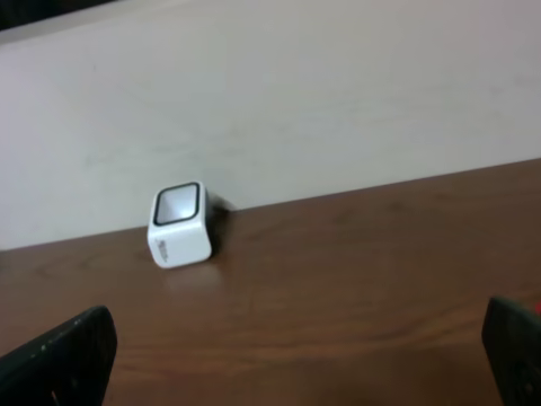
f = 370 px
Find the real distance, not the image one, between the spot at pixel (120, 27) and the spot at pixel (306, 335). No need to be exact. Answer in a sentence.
The 3D distance between the spot at pixel (120, 27) and the spot at pixel (306, 335) comes to 50 cm.
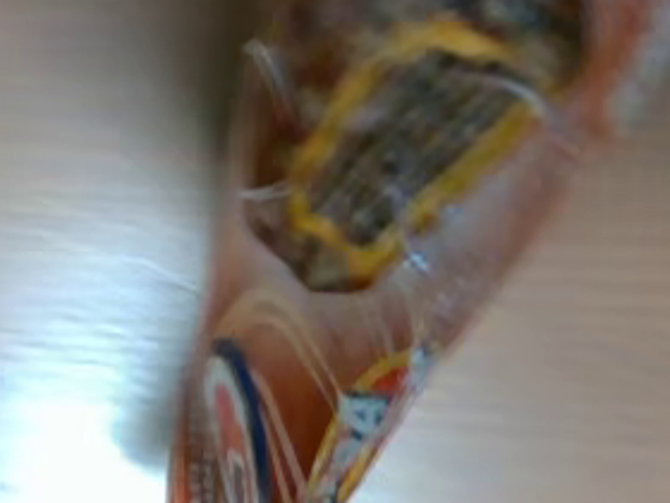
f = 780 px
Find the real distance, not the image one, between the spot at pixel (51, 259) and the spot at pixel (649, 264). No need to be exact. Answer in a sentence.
The 3D distance between the spot at pixel (51, 259) and the spot at pixel (649, 264) comes to 12 cm.
